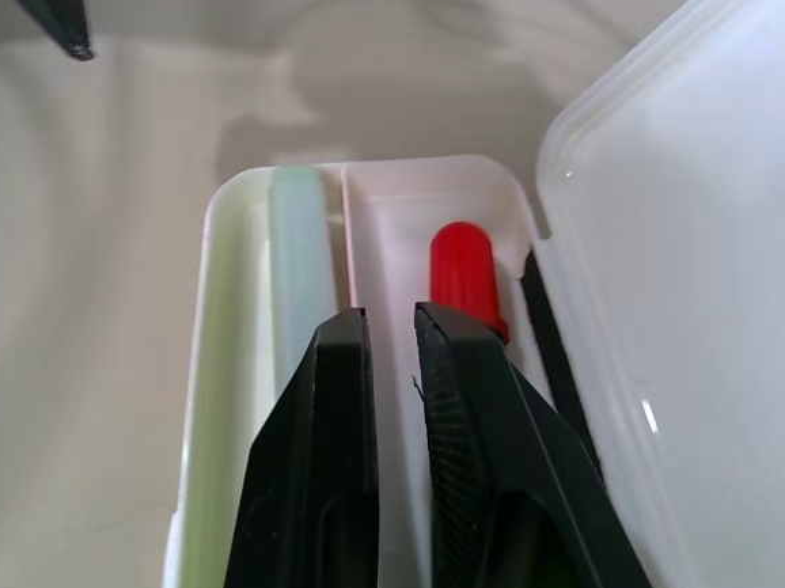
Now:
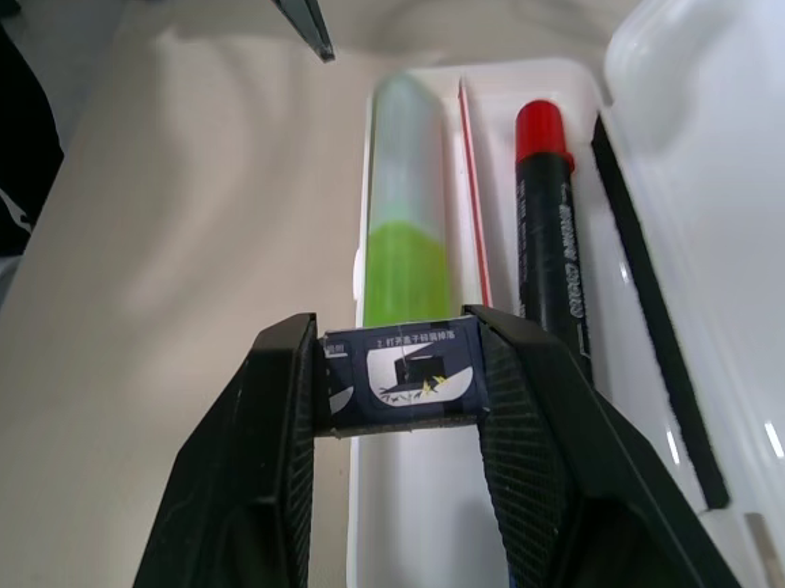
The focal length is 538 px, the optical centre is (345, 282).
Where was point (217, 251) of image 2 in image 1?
out of view
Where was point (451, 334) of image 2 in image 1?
moved
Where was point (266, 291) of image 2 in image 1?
[48, 439]
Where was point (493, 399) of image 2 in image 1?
on the gripper
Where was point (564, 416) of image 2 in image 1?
on the gripper
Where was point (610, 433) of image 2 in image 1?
on the gripper
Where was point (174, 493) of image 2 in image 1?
on the gripper
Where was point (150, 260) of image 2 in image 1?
out of view
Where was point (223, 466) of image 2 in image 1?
on the gripper
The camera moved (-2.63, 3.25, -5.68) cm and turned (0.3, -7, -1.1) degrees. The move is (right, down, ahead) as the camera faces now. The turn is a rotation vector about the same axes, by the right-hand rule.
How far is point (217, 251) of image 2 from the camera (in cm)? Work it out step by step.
Match in image 1: out of view, so can't triangulate
Depth by eye ≈ 20.0 cm
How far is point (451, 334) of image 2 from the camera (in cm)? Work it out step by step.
Match in image 1: it moved, so can't triangulate
Depth by eye ≈ 9.1 cm
